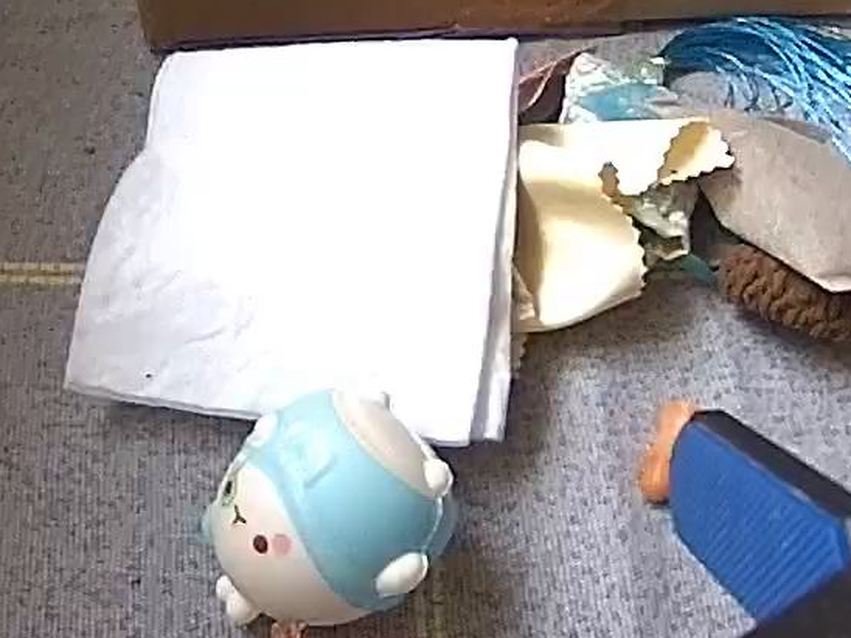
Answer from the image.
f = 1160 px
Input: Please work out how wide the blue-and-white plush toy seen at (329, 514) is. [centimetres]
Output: Around 5.0 cm, I'd say.
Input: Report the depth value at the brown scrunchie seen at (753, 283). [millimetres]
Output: It's roughly 274 mm from the lens.
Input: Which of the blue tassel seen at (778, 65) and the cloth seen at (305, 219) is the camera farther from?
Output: the blue tassel
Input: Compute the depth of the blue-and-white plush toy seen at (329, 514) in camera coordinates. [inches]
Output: Close to 8.3 in.
